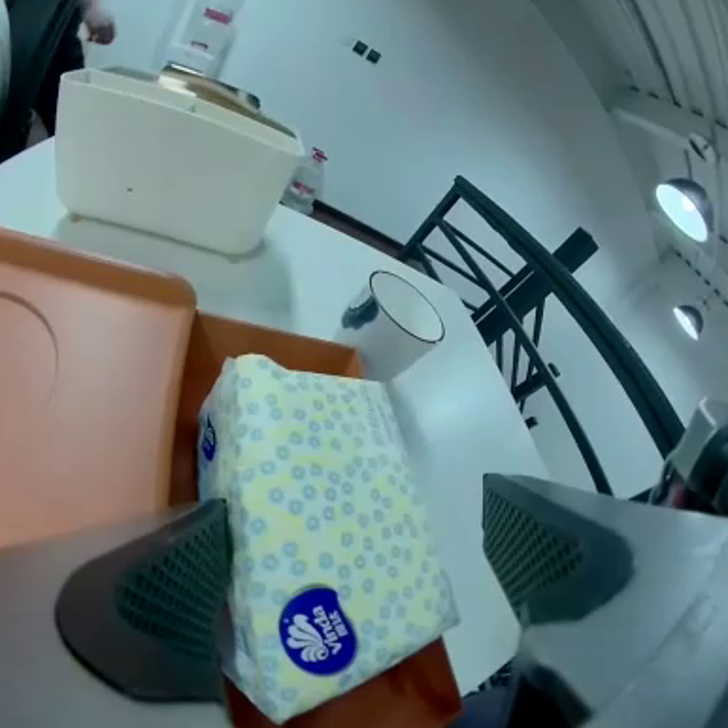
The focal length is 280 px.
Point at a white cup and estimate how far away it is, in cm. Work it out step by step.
Pixel: (389, 323)
Opposite edges: (361, 293), (415, 360)
Size in pixels = √((415 - 361)² + (360 - 293)²) = 86 px
Physical size ≈ 6.4 cm
Distance = focal length × physical size / size in pixels = 280 × 6.4 / 86 = 20.8 cm
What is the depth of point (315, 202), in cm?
216.6
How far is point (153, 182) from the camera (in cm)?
18.4
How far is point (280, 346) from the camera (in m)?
0.182
